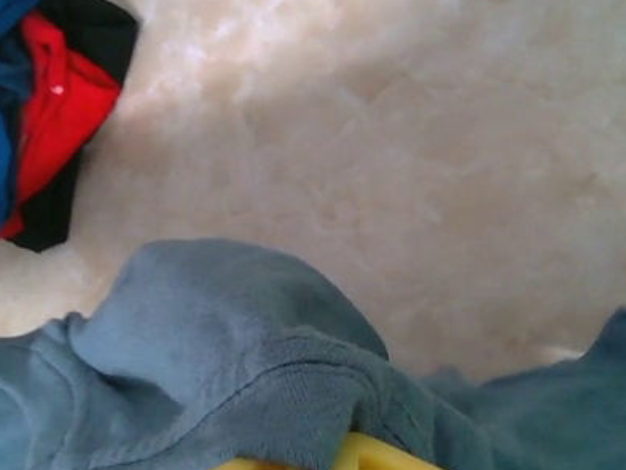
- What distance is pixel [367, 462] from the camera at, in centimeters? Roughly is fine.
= 8
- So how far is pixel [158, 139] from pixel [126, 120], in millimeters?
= 46
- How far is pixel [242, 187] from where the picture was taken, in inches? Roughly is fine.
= 17
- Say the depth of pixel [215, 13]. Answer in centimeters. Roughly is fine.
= 48
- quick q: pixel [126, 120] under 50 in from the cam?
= yes
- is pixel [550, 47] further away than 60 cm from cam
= no
